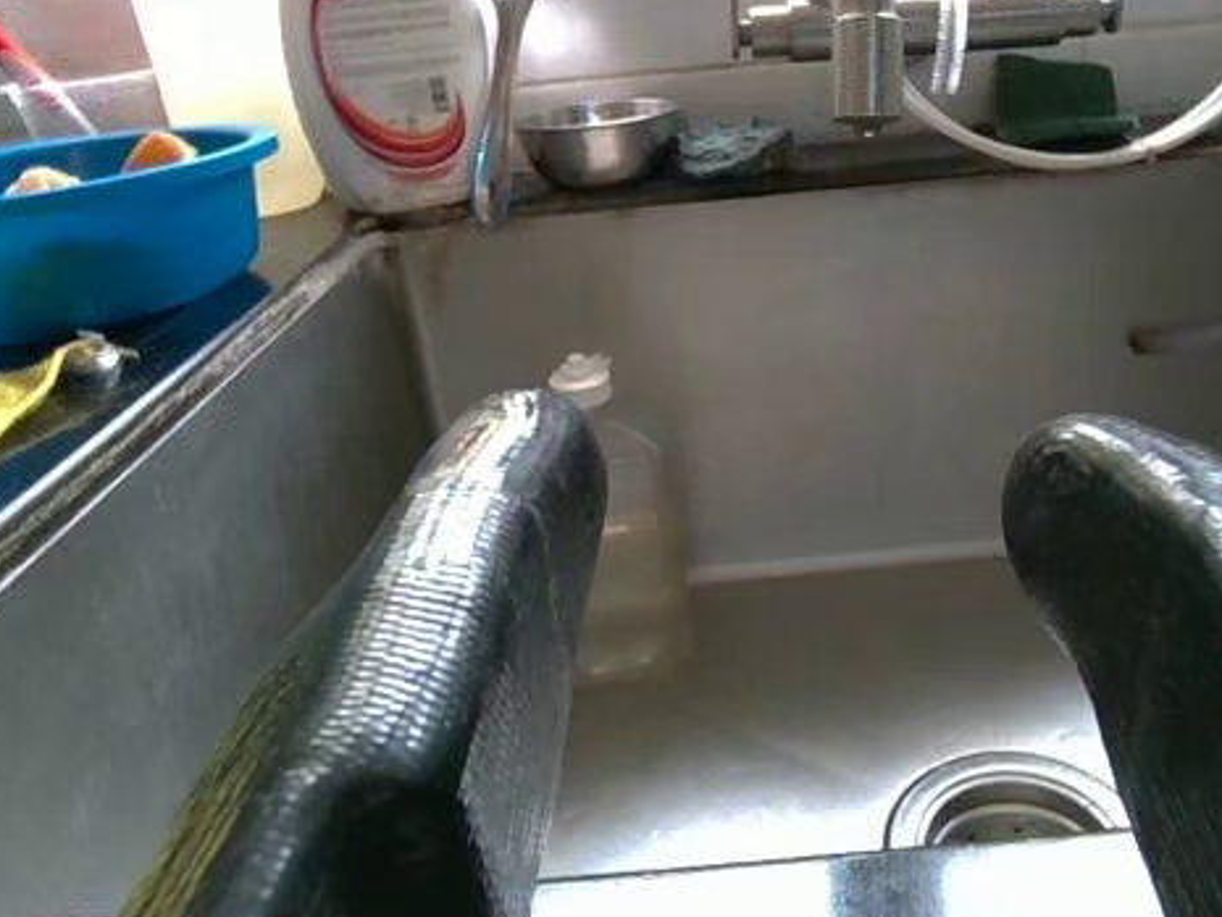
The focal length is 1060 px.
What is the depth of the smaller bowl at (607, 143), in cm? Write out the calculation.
Actual span ≈ 7.6 cm
Endpoints: (525, 152), (677, 137)
Span in pixels = √((677 - 525)² + (152 - 137)²) = 153 px
Depth = focal length · actual span / span in pixels = 1060 · 7.6 / 153 = 52.7 cm
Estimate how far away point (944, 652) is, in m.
0.538
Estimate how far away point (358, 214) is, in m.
0.529
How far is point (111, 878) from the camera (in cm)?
25.9
